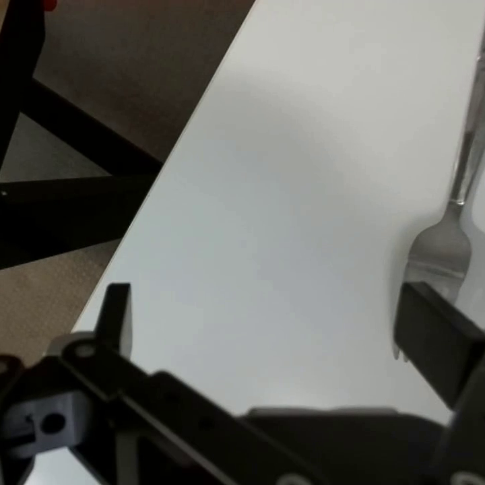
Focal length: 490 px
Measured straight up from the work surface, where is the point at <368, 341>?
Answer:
0.0 cm
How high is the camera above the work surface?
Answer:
27.5 cm
